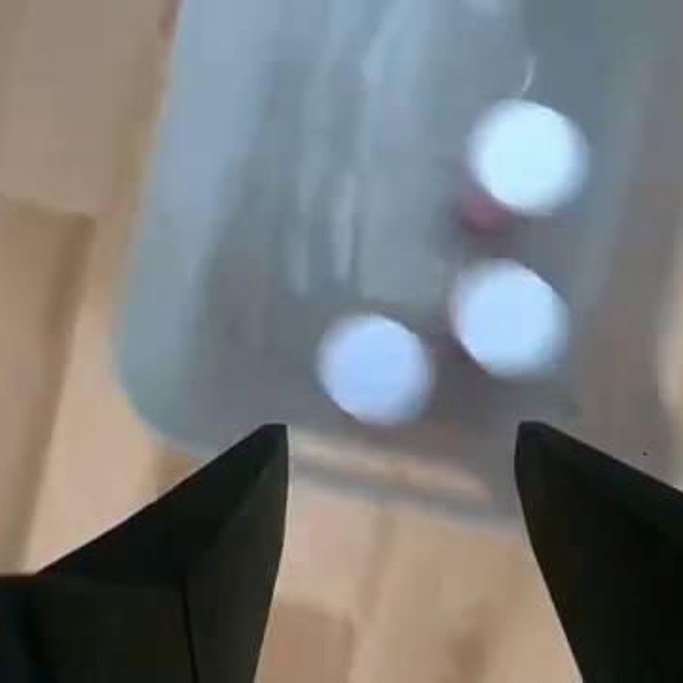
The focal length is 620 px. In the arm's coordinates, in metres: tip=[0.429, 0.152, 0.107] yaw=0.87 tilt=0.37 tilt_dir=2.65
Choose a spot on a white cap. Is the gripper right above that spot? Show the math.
White cap: pixel (374, 363)
Spot straight below the gripper: (410, 413)
Gap right in the image ≈ -0.010 m
Gap up in the image ≈ 0.013 m
Image right, in the arm's axes = (cos(yaw), sin(yaw)) = (cos(0.87), sin(0.87)) = (0.645, 0.764)
Image up, in the arm's axes = (-sin(yaw), cos(yaw)) = (-0.764, 0.645)
Move = gap right × image right + gap up × image up = -0.010 × (0.645, 0.764) + 0.013 × (-0.764, 0.645) = (-0.016, 0.001) m
New position = tip + move = (0.429, 0.152) + (-0.016, 0.001) = (0.413, 0.153) m
Length of the move = √((-0.016)² + 0.001²) = 0.016 m
Lined up (within 0.02 m)? 0.016 < 0.02, so yes
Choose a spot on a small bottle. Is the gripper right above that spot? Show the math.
Small bottle: pixel (526, 148)
Spot straight below the gripper: (410, 413)
Gap right in the image ≈ 0.027 m
Gap up in the image ≈ 0.066 m
Image right, in the arm's axes = (cos(yaw), sin(yaw)) = (cos(0.87), sin(0.87)) = (0.645, 0.764)
Image up, in the arm's axes = (-sin(yaw), cos(yaw)) = (-0.764, 0.645)
Move = gap right × image right + gap up × image up = 0.027 × (0.645, 0.764) + 0.066 × (-0.764, 0.645) = (-0.033, 0.063) m
New position = tip + move = (0.429, 0.152) + (-0.033, 0.063) = (0.396, 0.215) m
Length of the move = √((-0.033)² + 0.063²) = 0.071 m
Lined up (within 0.02 m)? 0.071 ≥ 0.02, so no
